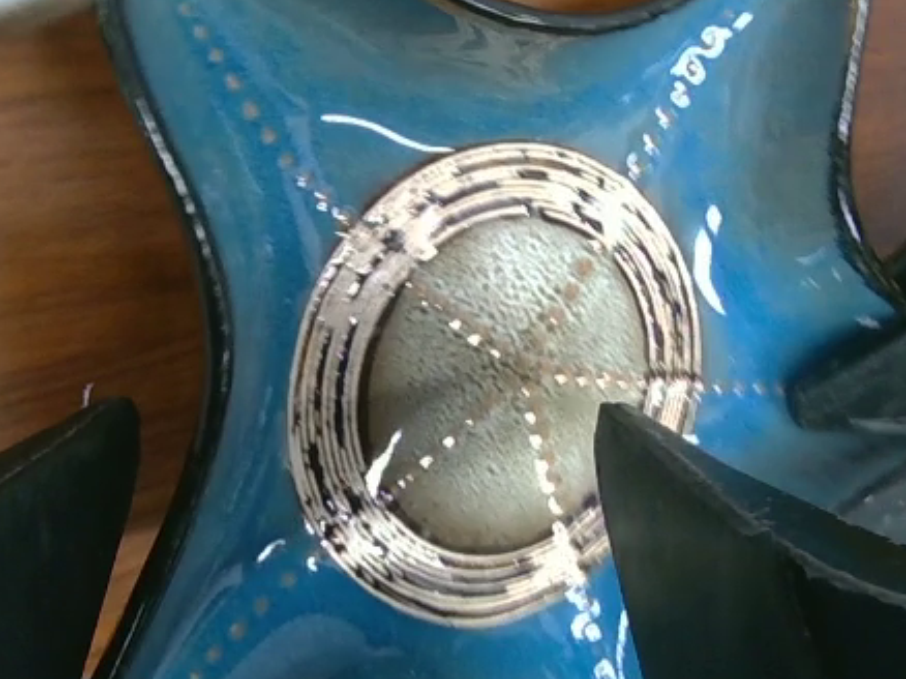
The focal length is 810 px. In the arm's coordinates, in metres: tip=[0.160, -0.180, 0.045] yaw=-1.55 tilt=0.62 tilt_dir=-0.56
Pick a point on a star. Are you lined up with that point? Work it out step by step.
Star: at (476, 216)
Where the gripper would land if lowered vertically: (345, 392)
Gap right in the image: about 0.031 m
Gap up in the image: about 0.030 m
Image right, in the arm's axes = (cos(yaw), sin(yaw)) = (cos(-1.55), sin(-1.55)) = (0.021, -1.000)
Image up, in the arm's axes = (-sin(yaw), cos(yaw)) = (1.000, 0.021)
Move = gap right * image right + gap up * image up = 0.031 * (0.021, -1.000) + 0.030 * (1.000, 0.021) = (0.031, -0.030) m
Goal = tip + move = (0.160, -0.180) + (0.031, -0.030) = (0.191, -0.210) m
Length of the move = sqrt(0.031^2 + (-0.030)^2) = 0.043 m
Lined up (within 0.02 m)? 0.043 >= 0.02, so no
